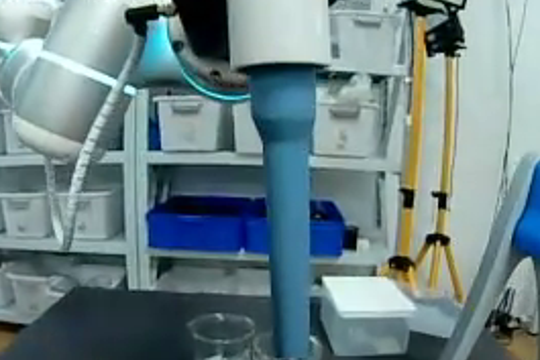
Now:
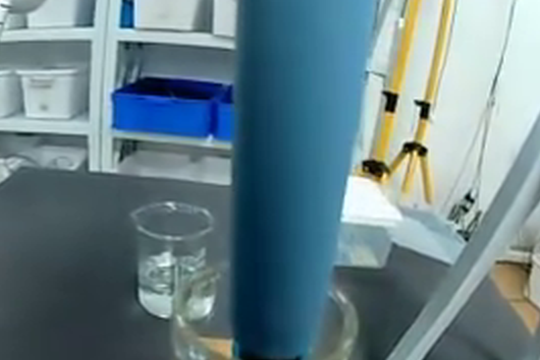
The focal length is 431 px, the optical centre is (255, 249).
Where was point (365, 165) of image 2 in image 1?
[392, 262]
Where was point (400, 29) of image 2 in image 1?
[408, 125]
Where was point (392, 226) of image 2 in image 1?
[409, 316]
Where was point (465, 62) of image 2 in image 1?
[475, 145]
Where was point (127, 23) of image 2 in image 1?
[154, 146]
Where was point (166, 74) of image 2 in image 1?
[195, 192]
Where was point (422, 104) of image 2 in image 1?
[439, 195]
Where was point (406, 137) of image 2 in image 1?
[427, 229]
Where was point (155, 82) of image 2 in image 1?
[186, 200]
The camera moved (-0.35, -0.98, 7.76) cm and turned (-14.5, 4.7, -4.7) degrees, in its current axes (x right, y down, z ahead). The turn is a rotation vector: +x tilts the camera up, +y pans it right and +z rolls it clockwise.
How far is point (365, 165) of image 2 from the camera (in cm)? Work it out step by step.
In image 1: (392, 262)
Lens distortion: too large to triangulate
Estimated depth ≈ 168.5 cm
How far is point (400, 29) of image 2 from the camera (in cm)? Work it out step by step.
In image 1: (408, 125)
Lens distortion: too large to triangulate
Estimated depth ≈ 141.1 cm
